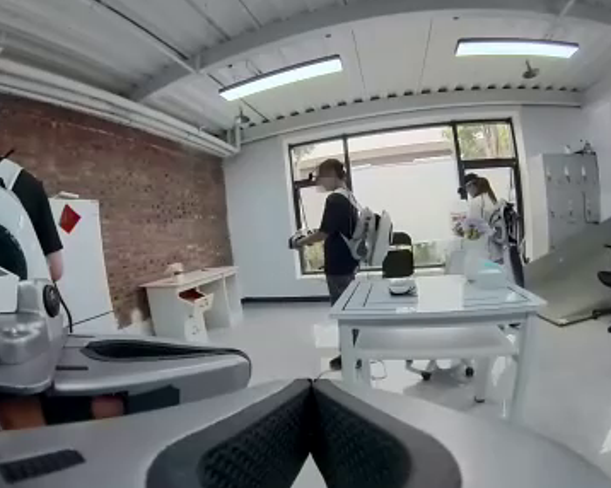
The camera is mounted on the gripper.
Question: What's the camera's distance to the spot at (408,217)?
1: 6.54 meters
2: 1.24 meters
3: 2.16 meters
4: 3.76 meters
Answer: 4

Question: From where this photo was taken, how far away is the spot at (128,176)?
1: 2.54 meters
2: 4.98 meters
Answer: 1

Question: closer one? the spot at (282,226) / the spot at (296,369)
1: the spot at (282,226)
2: the spot at (296,369)
Answer: 2

Question: I'd like the distance from the camera to the spot at (260,190).
1: 4.15 meters
2: 1.60 meters
3: 2.58 meters
4: 6.69 meters
Answer: 1

Question: the depth at the spot at (357,133)?
1: 15.63 meters
2: 3.89 meters
3: 1.94 meters
4: 7.80 meters
Answer: 2

Question: What depth would a depth sensor at the camera report for the spot at (229,255)?
1: 2.07 meters
2: 8.98 meters
3: 4.31 meters
Answer: 3

